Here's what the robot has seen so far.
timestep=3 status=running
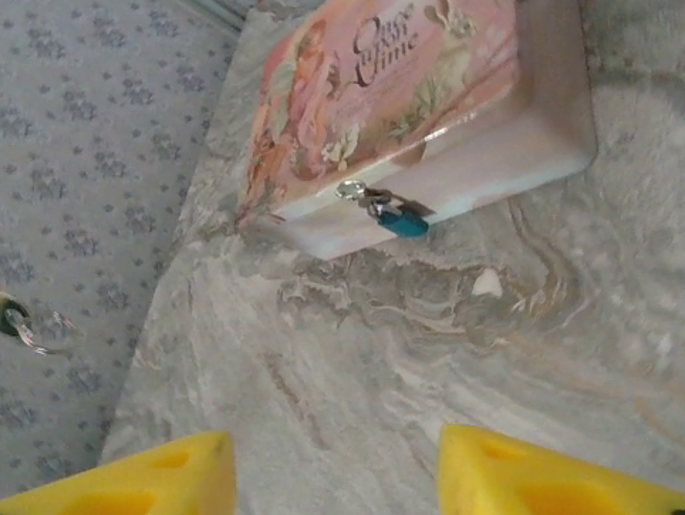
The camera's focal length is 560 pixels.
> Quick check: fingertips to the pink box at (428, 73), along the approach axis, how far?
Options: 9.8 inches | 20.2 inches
9.8 inches
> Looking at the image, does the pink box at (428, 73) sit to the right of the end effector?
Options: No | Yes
Yes
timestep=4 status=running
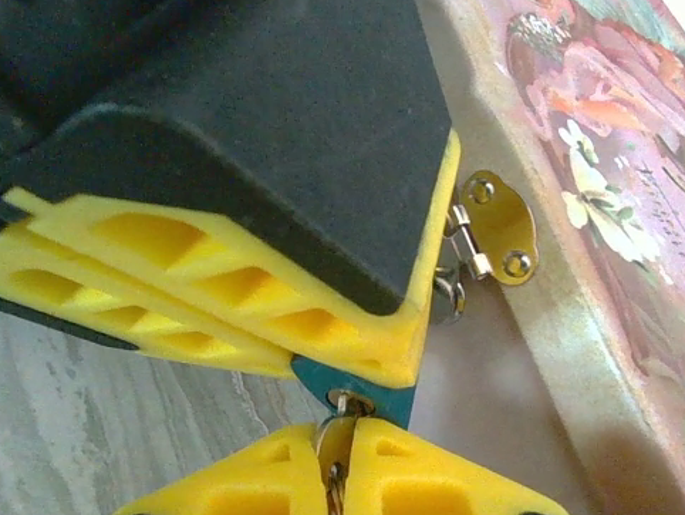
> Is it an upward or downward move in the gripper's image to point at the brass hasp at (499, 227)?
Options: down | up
up
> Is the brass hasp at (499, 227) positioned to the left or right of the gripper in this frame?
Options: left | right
right
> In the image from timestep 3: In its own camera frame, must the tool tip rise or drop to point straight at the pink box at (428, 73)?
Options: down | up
up
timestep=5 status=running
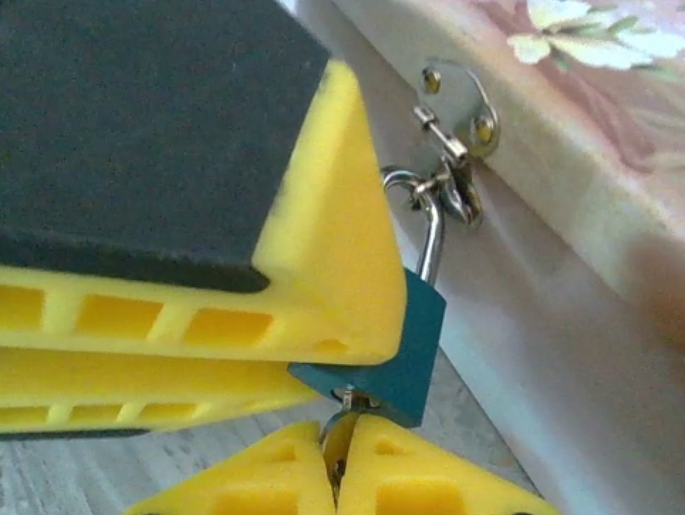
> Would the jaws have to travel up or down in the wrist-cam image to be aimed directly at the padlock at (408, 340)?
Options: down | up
up
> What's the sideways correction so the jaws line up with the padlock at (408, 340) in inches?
0.4 inches to the right
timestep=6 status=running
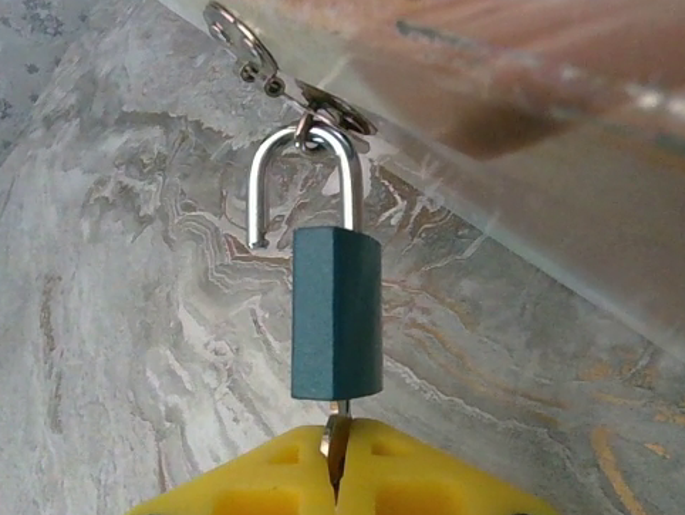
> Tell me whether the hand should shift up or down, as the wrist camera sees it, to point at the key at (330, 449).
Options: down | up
up
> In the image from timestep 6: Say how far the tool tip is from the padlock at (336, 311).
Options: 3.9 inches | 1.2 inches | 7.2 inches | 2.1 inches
1.2 inches
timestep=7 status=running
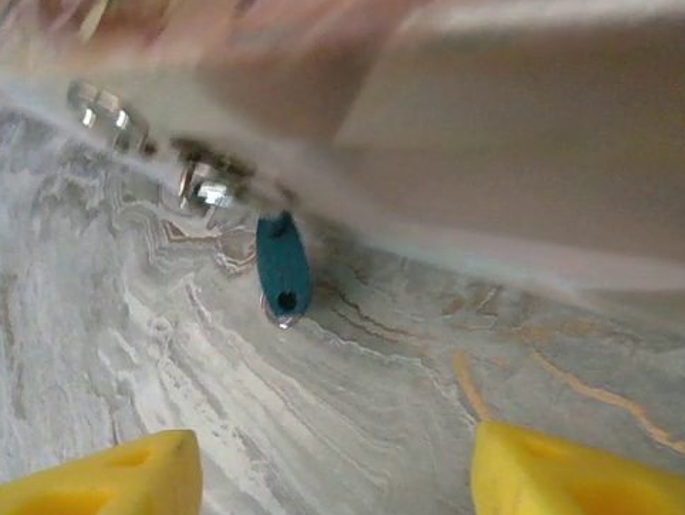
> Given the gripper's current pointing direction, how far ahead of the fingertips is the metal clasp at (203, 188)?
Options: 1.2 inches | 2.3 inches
1.2 inches
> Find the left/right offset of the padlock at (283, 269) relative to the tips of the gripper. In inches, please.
0.5 inches to the left
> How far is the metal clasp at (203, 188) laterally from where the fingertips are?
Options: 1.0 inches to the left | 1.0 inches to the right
1.0 inches to the left
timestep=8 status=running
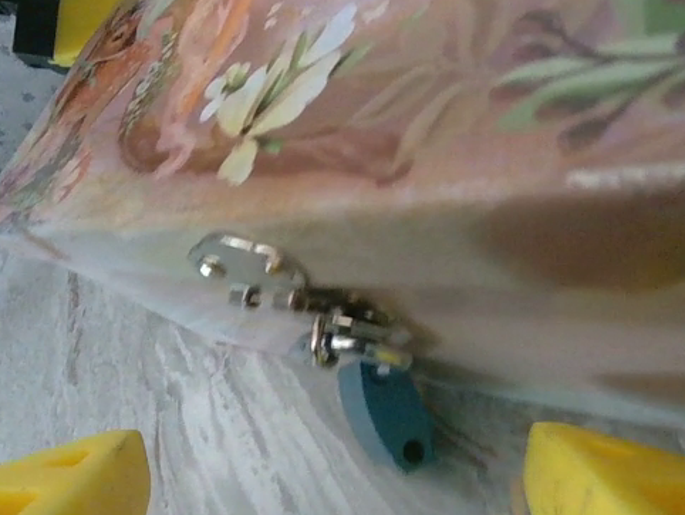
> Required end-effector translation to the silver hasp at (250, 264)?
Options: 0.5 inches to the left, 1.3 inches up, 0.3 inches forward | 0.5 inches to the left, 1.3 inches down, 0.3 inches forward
0.5 inches to the left, 1.3 inches up, 0.3 inches forward
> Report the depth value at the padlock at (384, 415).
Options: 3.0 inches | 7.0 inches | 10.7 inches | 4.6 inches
4.6 inches
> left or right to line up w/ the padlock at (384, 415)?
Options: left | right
right
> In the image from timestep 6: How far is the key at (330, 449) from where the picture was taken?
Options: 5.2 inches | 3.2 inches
3.2 inches
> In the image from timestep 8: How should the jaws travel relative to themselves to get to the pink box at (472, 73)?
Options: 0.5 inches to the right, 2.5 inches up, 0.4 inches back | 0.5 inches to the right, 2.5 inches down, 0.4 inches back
0.5 inches to the right, 2.5 inches up, 0.4 inches back
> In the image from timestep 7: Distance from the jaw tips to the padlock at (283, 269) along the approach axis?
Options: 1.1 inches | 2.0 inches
2.0 inches
